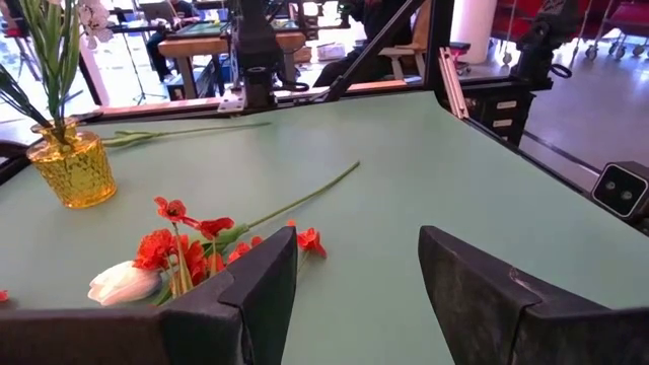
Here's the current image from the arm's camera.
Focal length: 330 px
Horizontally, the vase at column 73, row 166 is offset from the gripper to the left.
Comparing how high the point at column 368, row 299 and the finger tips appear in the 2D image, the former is lower.
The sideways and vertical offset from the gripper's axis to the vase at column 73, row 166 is 306 millimeters left and 53 millimeters down.
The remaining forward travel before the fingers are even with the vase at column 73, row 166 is 264 millimeters.
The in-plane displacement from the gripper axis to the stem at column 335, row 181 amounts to 2 millimeters left and 84 millimeters down.
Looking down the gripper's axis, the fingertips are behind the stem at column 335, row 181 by 300 millimeters.
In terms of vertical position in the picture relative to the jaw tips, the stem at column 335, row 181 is further up.
